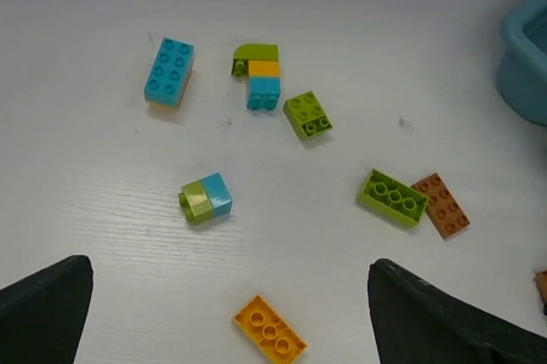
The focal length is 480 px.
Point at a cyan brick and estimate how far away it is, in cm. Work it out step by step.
Pixel: (171, 67)
Opposite edges: (159, 104), (181, 42)
Span in the image = sqrt((181 - 159)**2 + (104 - 42)**2) = 66 px
Physical span ~ 6.5 cm
Distance = focal length * physical span / span in the image = 480 * 6.5 / 66 = 47.3 cm
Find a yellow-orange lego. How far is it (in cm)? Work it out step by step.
Pixel: (266, 328)
Opposite edges: (245, 306), (295, 360)
Span in the image = sqrt((295 - 245)**2 + (360 - 306)**2) = 74 px
Physical span ~ 6.5 cm
Distance = focal length * physical span / span in the image = 480 * 6.5 / 74 = 42.2 cm
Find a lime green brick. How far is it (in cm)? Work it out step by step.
Pixel: (385, 194)
Opposite edges: (363, 184), (423, 214)
Span in the image = sqrt((423 - 363)**2 + (214 - 184)**2) = 67 px
Physical span ~ 6.5 cm
Distance = focal length * physical span / span in the image = 480 * 6.5 / 67 = 46.6 cm
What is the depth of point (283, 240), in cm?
46.0
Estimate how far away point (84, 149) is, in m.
0.466
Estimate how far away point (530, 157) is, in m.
0.519
